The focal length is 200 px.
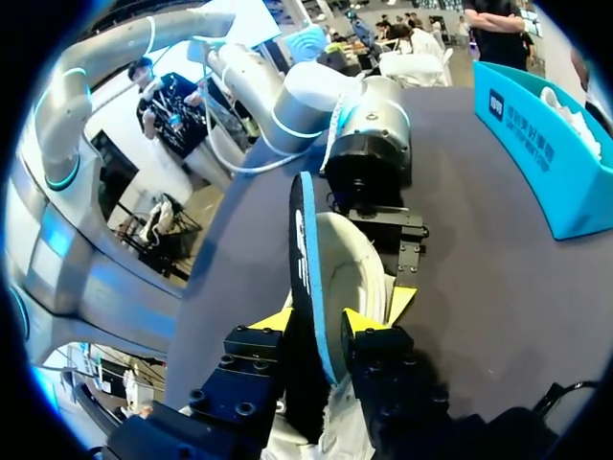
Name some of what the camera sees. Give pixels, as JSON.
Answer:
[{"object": "shoe", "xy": [351, 264]}, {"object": "insole", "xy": [301, 241]}]

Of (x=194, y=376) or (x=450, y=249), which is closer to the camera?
(x=450, y=249)

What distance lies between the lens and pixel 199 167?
4.451 feet

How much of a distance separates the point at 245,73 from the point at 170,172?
9.743 ft

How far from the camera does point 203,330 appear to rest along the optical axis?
26.6 cm

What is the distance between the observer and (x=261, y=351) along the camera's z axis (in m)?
0.073

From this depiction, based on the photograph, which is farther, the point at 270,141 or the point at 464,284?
the point at 270,141

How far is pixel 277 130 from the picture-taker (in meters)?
0.298

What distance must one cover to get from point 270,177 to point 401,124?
11.58 inches

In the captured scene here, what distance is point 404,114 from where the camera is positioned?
0.778 ft

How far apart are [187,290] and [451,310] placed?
17.24 inches

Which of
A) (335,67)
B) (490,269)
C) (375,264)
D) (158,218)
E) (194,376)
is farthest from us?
(335,67)

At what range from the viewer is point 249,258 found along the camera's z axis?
31.2 cm

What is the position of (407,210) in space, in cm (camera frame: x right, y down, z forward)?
(8.7, -2.5, 18.6)

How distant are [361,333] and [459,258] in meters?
0.177

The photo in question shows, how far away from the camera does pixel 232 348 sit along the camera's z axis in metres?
0.073

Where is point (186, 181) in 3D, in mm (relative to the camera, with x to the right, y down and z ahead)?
(-2096, -848, 2577)

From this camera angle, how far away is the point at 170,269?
3.416 ft
